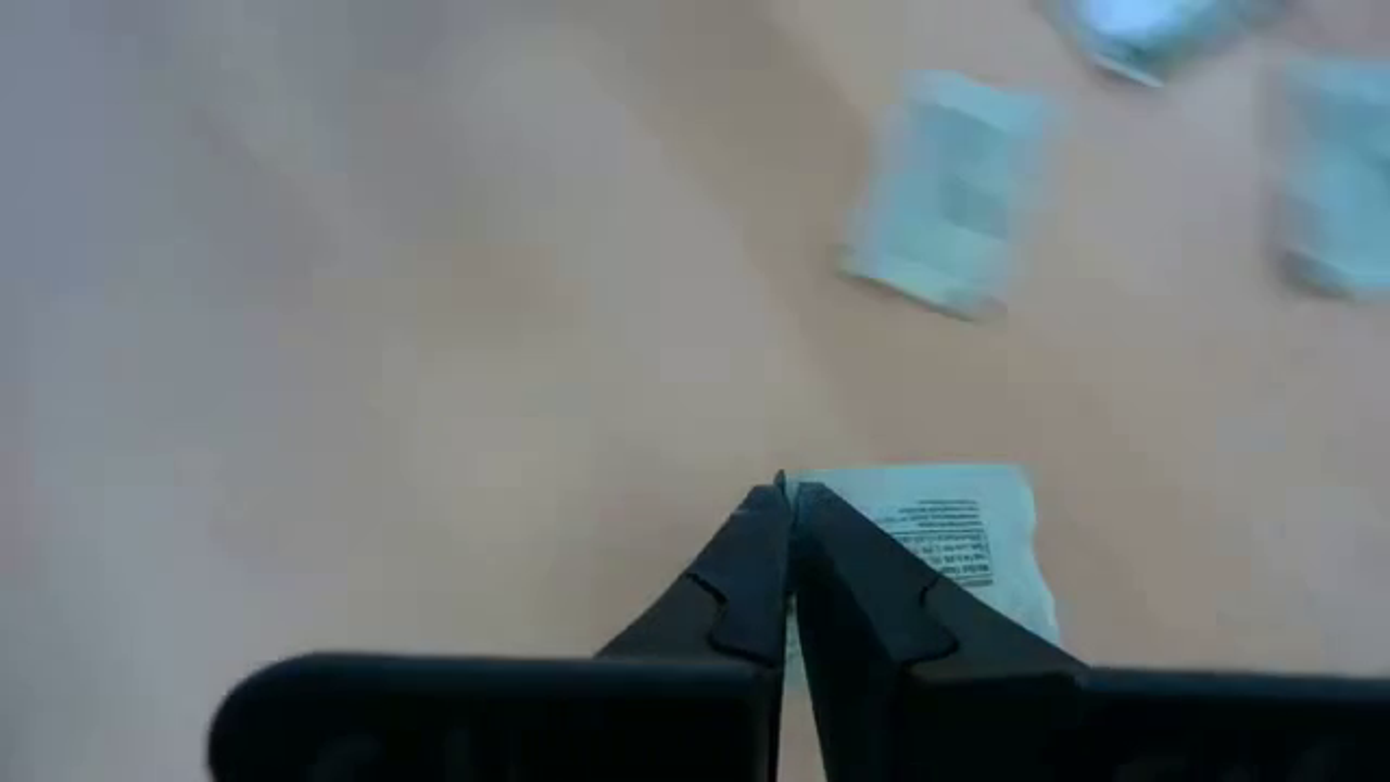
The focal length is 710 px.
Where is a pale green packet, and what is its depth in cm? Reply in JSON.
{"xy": [939, 218], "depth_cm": 13.9}
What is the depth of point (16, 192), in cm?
14.7
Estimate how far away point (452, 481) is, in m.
0.13
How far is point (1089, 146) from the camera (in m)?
0.14
